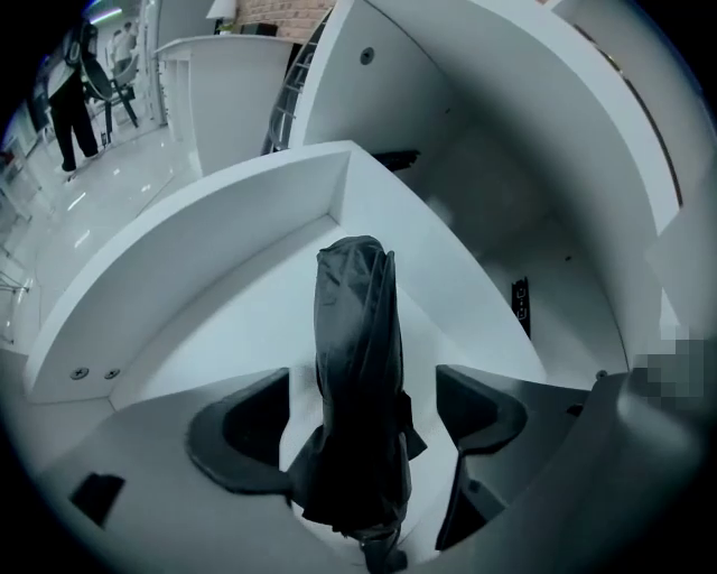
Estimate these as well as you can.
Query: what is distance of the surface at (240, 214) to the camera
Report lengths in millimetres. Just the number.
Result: 91
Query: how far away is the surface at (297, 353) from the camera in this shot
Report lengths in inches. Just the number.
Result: 4.6
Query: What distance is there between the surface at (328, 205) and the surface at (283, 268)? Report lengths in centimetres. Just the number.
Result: 8.0
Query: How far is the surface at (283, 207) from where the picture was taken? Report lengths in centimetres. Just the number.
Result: 11.8
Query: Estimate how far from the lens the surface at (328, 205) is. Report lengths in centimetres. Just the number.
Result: 16.3
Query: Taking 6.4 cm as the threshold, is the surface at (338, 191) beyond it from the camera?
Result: Yes.
